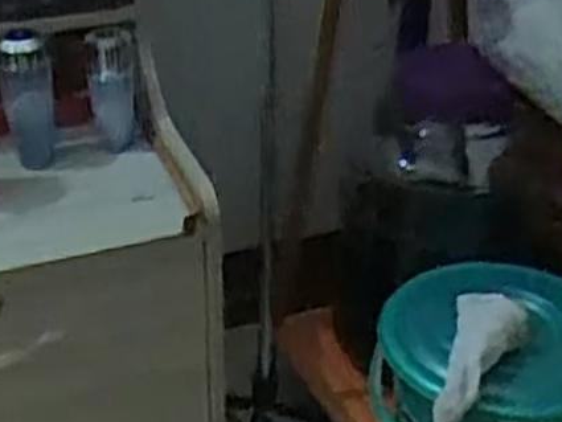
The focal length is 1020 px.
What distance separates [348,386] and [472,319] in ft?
1.19

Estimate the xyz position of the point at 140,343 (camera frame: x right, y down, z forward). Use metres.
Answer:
(-0.154, 0.146, 1.109)

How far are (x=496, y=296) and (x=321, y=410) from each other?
14.23 inches

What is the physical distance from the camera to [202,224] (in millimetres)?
1039

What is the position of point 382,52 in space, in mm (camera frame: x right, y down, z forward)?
(137, -214, 1420)

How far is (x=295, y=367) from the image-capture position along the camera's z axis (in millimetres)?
1380

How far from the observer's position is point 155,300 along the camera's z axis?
1.08 m

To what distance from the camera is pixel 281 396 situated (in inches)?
54.01

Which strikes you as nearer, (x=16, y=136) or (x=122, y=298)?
(x=122, y=298)

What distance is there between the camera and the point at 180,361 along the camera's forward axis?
116.2 cm

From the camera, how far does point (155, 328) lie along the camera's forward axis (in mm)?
1105

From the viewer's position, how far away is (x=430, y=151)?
4.148ft

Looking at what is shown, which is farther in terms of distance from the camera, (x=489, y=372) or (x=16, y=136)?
(x=16, y=136)

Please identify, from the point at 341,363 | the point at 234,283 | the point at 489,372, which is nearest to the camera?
the point at 489,372

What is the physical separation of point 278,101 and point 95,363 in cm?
45.5

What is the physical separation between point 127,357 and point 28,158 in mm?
275

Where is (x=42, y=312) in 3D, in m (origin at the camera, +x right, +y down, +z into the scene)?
(-0.244, 0.104, 1.025)

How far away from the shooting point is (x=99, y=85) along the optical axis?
3.723 feet

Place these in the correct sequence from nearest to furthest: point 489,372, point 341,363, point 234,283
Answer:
1. point 489,372
2. point 341,363
3. point 234,283

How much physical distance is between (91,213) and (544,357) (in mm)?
491

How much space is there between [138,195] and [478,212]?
17.57 inches

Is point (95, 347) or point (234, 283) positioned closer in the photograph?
point (95, 347)

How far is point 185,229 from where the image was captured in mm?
1026
